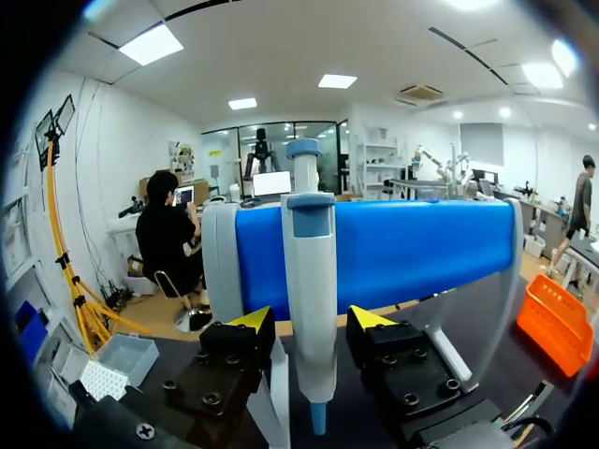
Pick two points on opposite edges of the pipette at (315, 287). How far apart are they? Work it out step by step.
Actual span ≈ 2.1 cm
Endpoints: (288, 288), (336, 287)
Apparent span = √((336 - 288)² + (288 - 287)²) = 48 px
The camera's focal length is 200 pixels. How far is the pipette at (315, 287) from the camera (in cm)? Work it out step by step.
Distance = focal length · actual span / apparent span = 200 · 2.1 / 48 = 8.8 cm
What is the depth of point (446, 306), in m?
0.35
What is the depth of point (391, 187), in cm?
324.0
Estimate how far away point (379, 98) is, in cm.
352.9
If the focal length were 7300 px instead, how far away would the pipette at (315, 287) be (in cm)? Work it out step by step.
Distance = focal length · actual span / apparent span = 7300 · 2.1 / 48 = 319.4 cm
